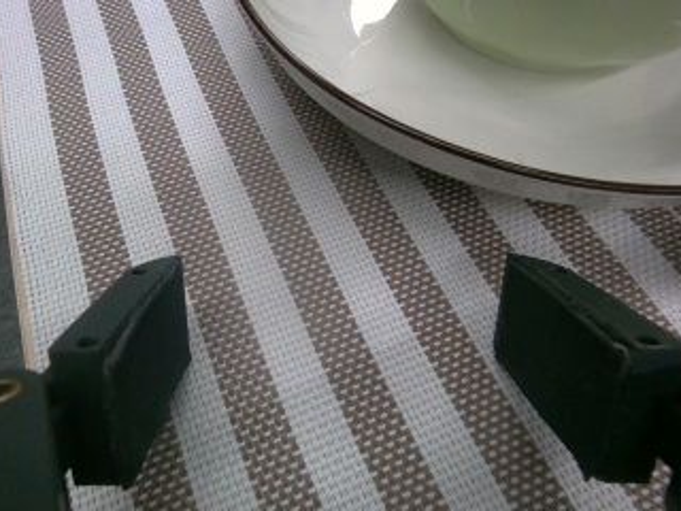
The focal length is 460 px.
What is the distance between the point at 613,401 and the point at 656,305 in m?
0.064

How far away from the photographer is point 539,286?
3.23 inches

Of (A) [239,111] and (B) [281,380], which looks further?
(A) [239,111]

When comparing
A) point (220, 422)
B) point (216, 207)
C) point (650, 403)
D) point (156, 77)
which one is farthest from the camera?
point (156, 77)

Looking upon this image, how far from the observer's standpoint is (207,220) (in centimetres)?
12.0

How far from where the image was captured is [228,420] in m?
0.097

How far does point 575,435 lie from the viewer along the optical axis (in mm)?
74

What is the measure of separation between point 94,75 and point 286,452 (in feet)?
0.421

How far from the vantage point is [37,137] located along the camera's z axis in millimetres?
128

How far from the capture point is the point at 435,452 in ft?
0.322

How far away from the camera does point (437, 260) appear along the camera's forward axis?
11.9 centimetres

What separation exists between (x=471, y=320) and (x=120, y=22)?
0.493 ft

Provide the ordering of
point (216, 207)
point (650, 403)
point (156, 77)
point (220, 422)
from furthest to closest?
point (156, 77) → point (216, 207) → point (220, 422) → point (650, 403)

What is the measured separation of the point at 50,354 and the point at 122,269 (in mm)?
55

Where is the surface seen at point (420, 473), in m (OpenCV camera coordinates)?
(0.016, 0.045, 0.096)

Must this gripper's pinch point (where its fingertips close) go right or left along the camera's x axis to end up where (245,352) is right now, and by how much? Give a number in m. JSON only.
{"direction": "left", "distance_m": 0.021}

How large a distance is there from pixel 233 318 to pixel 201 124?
0.062 meters

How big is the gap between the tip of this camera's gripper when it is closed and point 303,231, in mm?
18

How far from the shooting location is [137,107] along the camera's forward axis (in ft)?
0.446

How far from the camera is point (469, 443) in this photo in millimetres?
99

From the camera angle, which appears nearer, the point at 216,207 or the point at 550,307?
the point at 550,307

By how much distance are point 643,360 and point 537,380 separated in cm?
2.0

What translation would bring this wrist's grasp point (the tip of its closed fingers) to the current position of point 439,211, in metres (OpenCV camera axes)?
(0.027, -0.019, 0.012)

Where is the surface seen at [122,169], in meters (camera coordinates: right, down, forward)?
(-0.062, -0.024, 0.125)

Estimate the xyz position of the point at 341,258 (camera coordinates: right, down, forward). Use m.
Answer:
(0.000, 0.001, 0.117)

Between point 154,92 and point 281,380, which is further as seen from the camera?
point 154,92

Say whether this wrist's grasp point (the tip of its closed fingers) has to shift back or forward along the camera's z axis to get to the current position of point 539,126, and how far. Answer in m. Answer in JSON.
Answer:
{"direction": "forward", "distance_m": 0.027}
